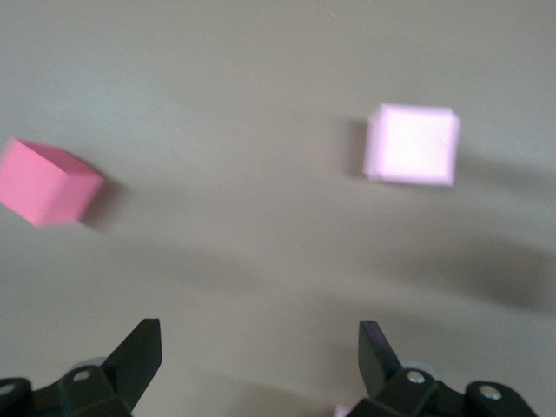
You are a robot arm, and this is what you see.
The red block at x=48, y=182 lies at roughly 12.3 inches from the camera.
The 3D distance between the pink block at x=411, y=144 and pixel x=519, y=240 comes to 6.8 inches.
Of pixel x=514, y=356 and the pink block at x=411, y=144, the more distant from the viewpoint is pixel x=514, y=356.
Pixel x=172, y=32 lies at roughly 13.9 inches from the camera.
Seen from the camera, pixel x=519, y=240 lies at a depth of 13.9 inches.
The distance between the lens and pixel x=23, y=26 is 14.2 inches.
